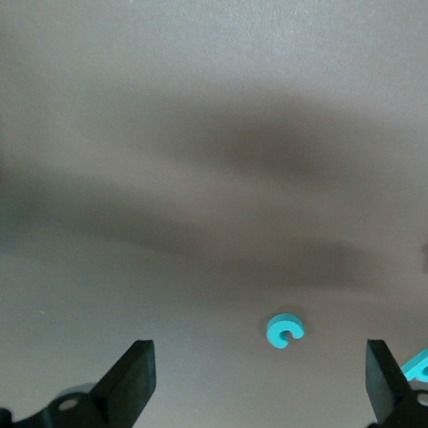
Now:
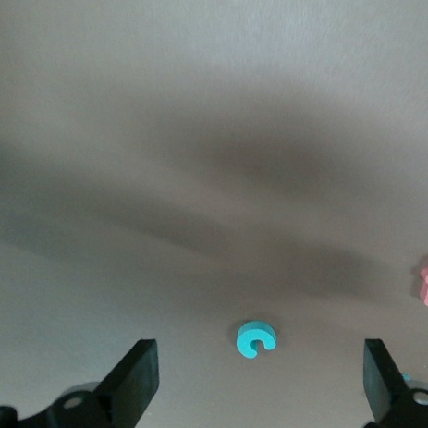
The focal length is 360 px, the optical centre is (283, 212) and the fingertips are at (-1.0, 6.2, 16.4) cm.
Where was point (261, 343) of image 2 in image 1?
[290, 333]
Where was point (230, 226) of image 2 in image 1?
[247, 226]
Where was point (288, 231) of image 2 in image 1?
[302, 226]
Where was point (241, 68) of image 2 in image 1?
[239, 84]
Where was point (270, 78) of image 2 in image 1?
[266, 89]
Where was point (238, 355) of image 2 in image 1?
[269, 346]
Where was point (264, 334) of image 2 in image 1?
[292, 324]
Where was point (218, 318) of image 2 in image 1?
[248, 314]
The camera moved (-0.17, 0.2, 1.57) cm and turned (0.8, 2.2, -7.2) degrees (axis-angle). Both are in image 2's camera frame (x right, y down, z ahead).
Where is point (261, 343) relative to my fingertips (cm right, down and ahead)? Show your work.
In image 1: (290, 333)
Lens distortion: small
Without the rotation = (290, 333) rotated by (-0.8, -2.2, 7.2) degrees = (261, 338)
Disparity in y = 338 − 343 = -5 px, too small to triangulate
Depth by eye ≈ 23.8 cm
Right of the camera = (x − centre x) × depth / focal length = (261 − 283) × 23.8 / 360 = -1.5 cm
Down from the camera = (y − centre y) × depth / focal length = (343 − 212) × 23.8 / 360 = 8.7 cm
From the fingertips = (right, down, depth) − fingertips = (-1.5, 8.7, 23.8) − (-1.0, 6.2, 16.4) = (-0.5, 2.5, 7.4) cm
Between the fingers? no
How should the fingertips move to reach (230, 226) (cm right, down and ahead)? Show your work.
In image 1: (247, 226)
Lens distortion: small
Without the rotation = (247, 226) rotated by (-0.8, -2.2, 7.2) degrees = (231, 226)
Disparity in x = 231 − 230 = 1 px, too small to triangulate
Depth by eye ≈ 20.3 cm
Right of the camera = (x − centre x) × depth / focal length = (230 − 283) × 20.3 / 360 = -3.0 cm
Down from the camera = (y − centre y) × depth / focal length = (226 − 212) × 20.3 / 360 = 0.8 cm
From the fingertips = (right, down, depth) − fingertips = (-3.0, 0.8, 20.3) − (-1.0, 6.2, 16.4) = (-2.0, -5.4, 3.9) cm
Between the fingers? no
